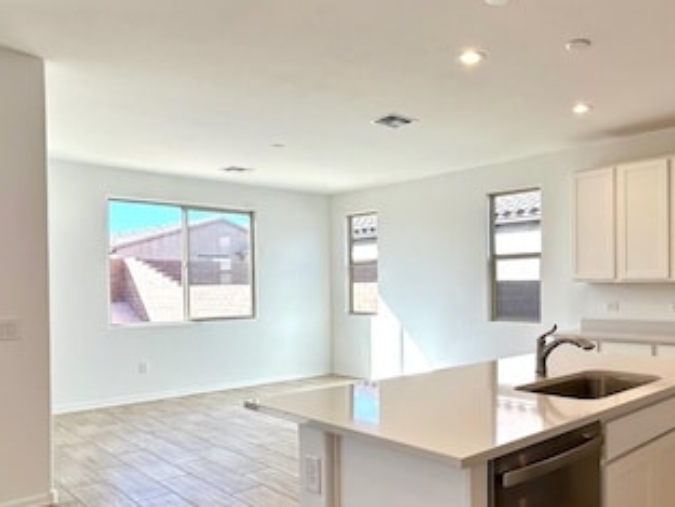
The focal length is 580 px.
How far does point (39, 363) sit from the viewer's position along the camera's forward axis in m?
3.87

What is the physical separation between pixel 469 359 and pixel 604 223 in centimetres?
251

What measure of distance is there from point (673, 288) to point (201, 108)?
415 centimetres

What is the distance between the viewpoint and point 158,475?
14.3ft

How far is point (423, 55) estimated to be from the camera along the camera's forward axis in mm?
3421

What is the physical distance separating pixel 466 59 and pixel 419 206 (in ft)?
12.8

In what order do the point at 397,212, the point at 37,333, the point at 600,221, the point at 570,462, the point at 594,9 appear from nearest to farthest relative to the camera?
1. the point at 570,462
2. the point at 594,9
3. the point at 37,333
4. the point at 600,221
5. the point at 397,212

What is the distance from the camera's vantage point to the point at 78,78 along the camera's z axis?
4.26 m

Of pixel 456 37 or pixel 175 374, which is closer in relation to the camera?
pixel 456 37

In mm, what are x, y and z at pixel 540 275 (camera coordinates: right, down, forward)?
(2190, 231, 5823)

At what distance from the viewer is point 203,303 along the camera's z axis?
7.81 meters

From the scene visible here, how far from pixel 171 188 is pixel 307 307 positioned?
2415 millimetres

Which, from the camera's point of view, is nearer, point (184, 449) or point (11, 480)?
point (11, 480)

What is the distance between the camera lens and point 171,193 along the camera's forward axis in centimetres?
754

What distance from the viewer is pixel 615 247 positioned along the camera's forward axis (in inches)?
183

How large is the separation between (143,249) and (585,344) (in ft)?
19.8

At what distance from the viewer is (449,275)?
6.83m

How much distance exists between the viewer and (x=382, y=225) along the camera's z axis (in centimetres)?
785

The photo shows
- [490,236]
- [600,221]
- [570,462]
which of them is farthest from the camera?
[490,236]

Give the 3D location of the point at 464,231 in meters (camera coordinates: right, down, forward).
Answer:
(1.55, -0.25, 6.64)

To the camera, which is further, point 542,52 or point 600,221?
point 600,221

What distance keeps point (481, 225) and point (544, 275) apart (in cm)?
100

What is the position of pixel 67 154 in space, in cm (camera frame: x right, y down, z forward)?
(-258, -97, 658)
